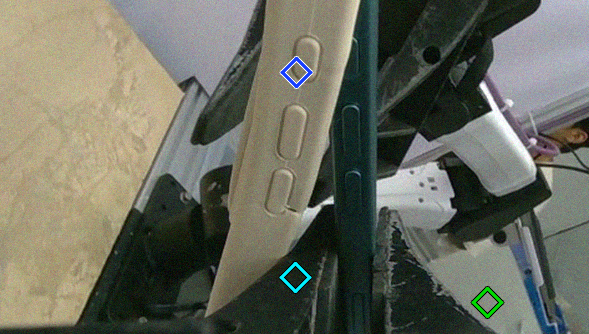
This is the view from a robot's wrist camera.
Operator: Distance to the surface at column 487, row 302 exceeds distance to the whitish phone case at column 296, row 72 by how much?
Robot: Approximately 269.7 centimeters.
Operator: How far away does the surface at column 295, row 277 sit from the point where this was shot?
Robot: Approximately 9.6 centimeters.
